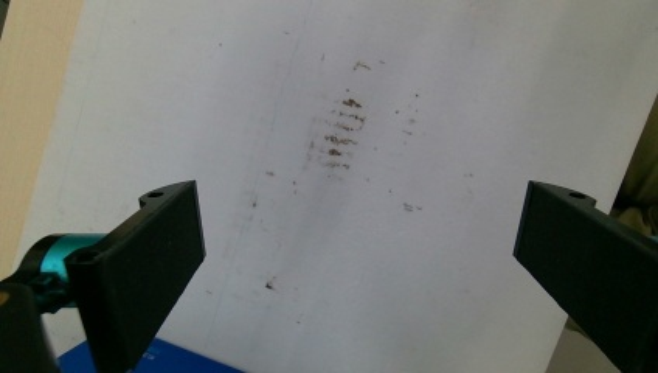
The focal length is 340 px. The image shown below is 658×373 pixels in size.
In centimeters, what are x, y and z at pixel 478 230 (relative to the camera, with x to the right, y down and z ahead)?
(13.1, 3.9, 29.5)

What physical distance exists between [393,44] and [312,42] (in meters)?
0.070

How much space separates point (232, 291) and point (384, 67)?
0.802ft

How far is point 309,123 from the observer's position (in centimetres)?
30.0

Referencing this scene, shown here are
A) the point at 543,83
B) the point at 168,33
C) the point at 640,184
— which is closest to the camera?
the point at 543,83

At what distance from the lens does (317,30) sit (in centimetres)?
29.5

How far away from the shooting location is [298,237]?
1.003 ft

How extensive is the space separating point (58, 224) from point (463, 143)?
38.5 centimetres

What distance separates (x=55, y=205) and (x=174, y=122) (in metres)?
0.145

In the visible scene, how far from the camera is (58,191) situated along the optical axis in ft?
1.050

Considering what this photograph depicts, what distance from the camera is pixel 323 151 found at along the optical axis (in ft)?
0.984

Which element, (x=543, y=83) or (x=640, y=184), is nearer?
(x=543, y=83)

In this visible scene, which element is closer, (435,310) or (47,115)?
(435,310)

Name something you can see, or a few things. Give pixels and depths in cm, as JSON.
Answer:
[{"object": "brown smudges", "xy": [342, 132], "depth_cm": 29.8}]

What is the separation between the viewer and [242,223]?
1.013 feet

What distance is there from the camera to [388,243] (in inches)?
11.83

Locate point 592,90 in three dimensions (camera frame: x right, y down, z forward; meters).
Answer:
(0.222, -0.081, 0.282)

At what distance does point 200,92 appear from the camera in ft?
1.001
